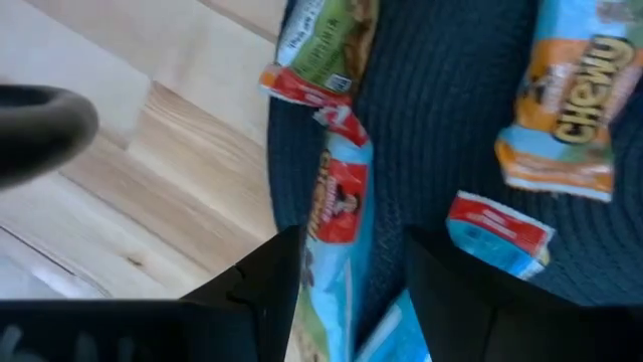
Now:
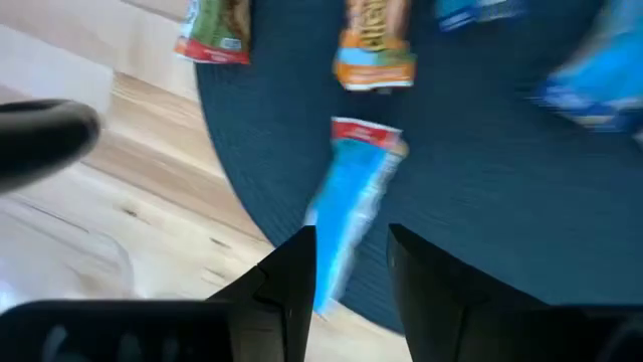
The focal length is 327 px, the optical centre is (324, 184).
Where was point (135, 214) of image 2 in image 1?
[140, 265]
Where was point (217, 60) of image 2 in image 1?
[311, 101]
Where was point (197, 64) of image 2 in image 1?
[274, 99]
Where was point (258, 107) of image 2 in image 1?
hidden
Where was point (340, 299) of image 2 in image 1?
out of view
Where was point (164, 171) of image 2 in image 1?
[193, 223]
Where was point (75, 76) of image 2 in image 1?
[96, 76]
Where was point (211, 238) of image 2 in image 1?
hidden
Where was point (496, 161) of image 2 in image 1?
out of view
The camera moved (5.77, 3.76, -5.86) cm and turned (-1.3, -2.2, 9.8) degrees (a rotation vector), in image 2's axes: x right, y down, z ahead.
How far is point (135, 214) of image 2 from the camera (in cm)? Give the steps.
Same point in image 1: (140, 265)
Lens distortion: small
With the camera's turn undone = (140, 265) rotated by (1.3, 2.2, -9.8) degrees = (172, 284)
Disparity in y = 284 - 214 = 70 px
Pixels from centre = 284 - 184 = 100 px
Depth = (focal length * move down - pixels from centre * move ahead) / disparity = (327 * 3.76 - 100 * (-5.86)) / 70 = (1229.52 - (-586)) / 70 = 1815.52 / 70 = 25.9 cm
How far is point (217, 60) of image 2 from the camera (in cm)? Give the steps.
Same point in image 1: (311, 101)
Lens distortion: small
With the camera's turn undone = (311, 101) rotated by (1.3, 2.2, -9.8) degrees = (309, 96)
Disparity in x = 309 - 217 = 92 px
Pixels from centre = 309 - 324 = -15 px
Depth = (focal length * move right - pixels from centre * move ahead) / disparity = (327 * 5.77 - (-15) * (-5.86)) / 92 = (1886.79 - 87.9) / 92 = 1798.89 / 92 = 19.6 cm
